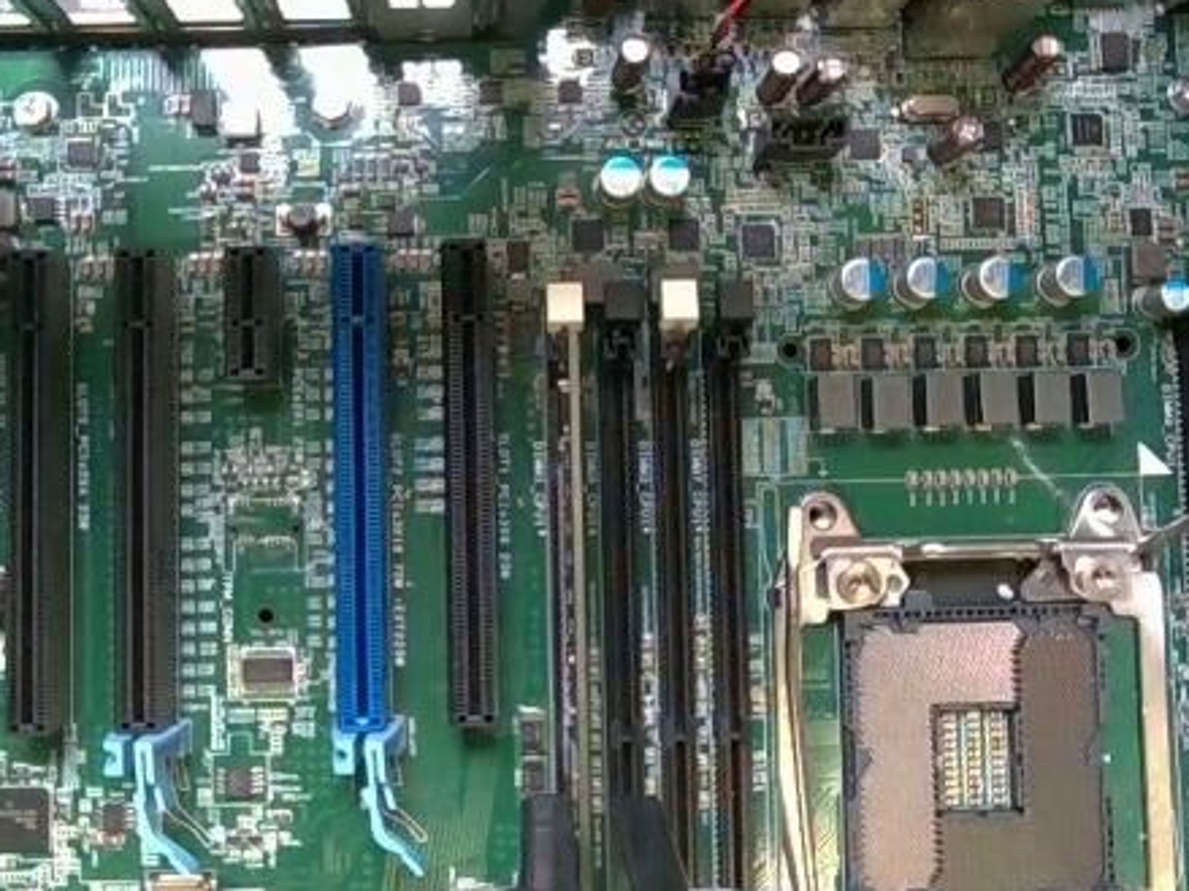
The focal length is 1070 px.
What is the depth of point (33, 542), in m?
0.201
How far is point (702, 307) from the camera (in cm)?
20.9
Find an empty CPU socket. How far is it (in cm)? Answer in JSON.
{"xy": [995, 748], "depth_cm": 20.4}
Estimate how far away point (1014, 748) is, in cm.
20.4
